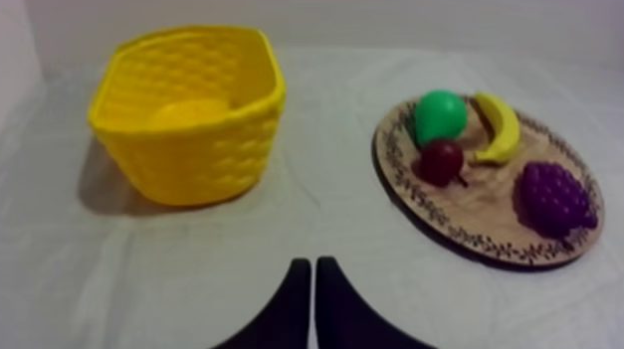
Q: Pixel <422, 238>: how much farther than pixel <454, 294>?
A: 4.9 cm.
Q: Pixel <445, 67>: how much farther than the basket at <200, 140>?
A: 34.2 cm.
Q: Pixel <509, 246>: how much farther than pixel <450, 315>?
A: 4.9 cm.
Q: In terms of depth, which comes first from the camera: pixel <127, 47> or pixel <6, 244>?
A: I'd say pixel <6, 244>.
